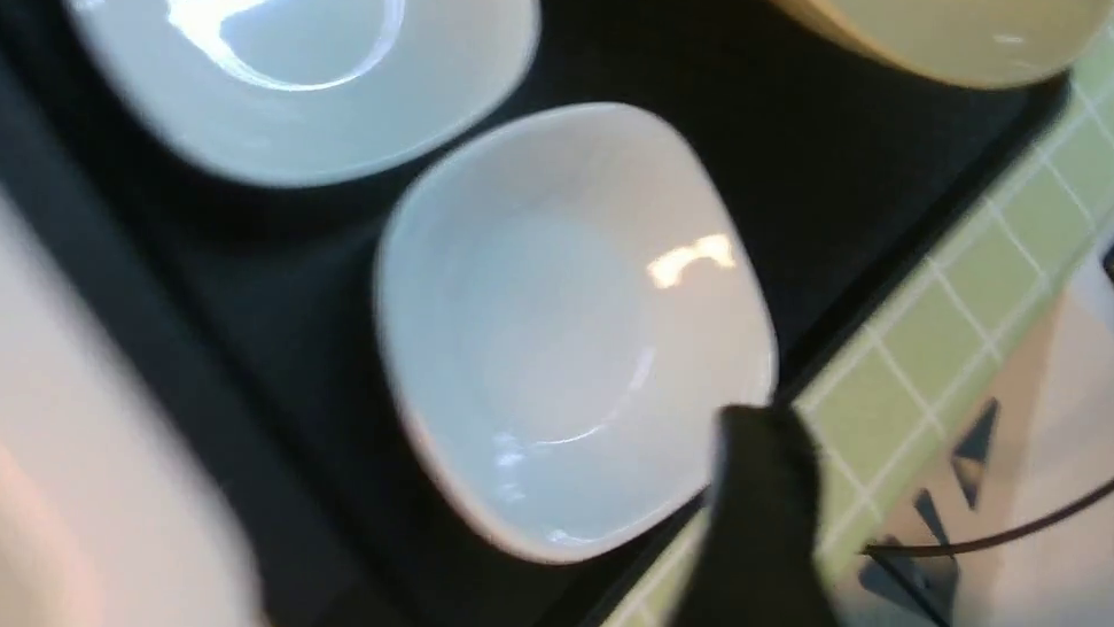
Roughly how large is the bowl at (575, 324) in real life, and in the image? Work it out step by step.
Real size ≈ 12.6 cm
Opposite edges: (478, 138), (661, 519)
Size in pixels = sqrt((661 - 478)^2 + (519 - 138)^2) = 423 px
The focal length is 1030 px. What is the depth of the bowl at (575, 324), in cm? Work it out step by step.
Depth = focal length * real size / size in pixels = 1030 * 12.6 / 423 = 30.7 cm
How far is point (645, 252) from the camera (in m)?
0.341
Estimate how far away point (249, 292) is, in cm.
28.8
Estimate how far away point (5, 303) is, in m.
0.135
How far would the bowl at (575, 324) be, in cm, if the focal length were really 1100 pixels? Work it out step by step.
Depth = focal length * real size / size in pixels = 1100 * 12.6 / 423 = 32.8 cm
